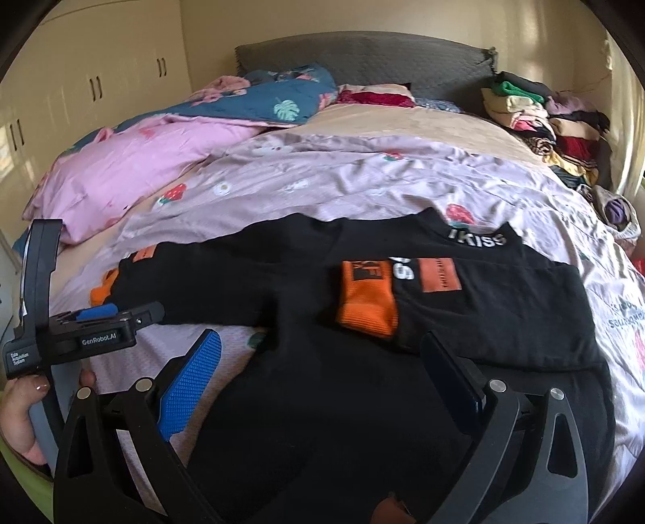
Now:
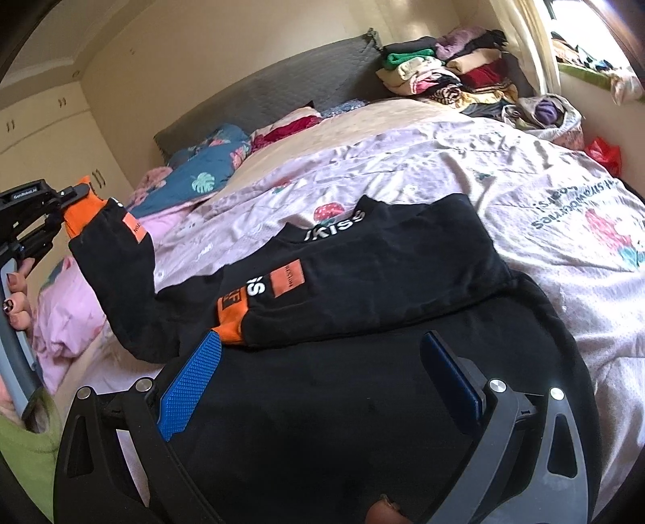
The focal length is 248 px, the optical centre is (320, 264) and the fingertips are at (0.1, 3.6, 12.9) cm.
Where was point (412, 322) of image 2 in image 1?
[544, 370]
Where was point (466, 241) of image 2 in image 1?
[579, 315]
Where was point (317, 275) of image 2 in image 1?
[473, 288]
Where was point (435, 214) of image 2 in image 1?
[561, 277]
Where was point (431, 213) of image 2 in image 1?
[558, 274]
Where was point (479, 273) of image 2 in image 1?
[586, 348]
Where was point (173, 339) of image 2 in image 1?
[262, 294]
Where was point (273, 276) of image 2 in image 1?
[423, 265]
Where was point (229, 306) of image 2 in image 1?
[365, 279]
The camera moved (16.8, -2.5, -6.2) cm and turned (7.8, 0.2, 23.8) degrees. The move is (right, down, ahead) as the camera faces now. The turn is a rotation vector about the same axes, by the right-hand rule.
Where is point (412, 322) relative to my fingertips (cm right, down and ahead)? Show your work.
In image 1: (544, 370)
Lens distortion: too large to triangulate
Depth by eye ≈ 20.5 cm
Right of the camera ≈ 8.2 cm
Down from the camera ≈ 5.1 cm
Offset = (right, down, depth) − fingertips = (8.2, 5.1, 20.5) − (0.1, 3.6, 12.9) = (8.1, 1.5, 7.6) cm
Between the fingers? no
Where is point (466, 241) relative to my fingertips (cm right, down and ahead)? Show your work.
In image 1: (579, 315)
Lens distortion: too large to triangulate
Depth by eye ≈ 23.0 cm
Right of the camera ≈ 15.5 cm
Down from the camera ≈ -2.4 cm
Offset = (right, down, depth) − fingertips = (15.5, -2.4, 23.0) − (0.1, 3.6, 12.9) = (15.4, -6.0, 10.1) cm
Between the fingers? no
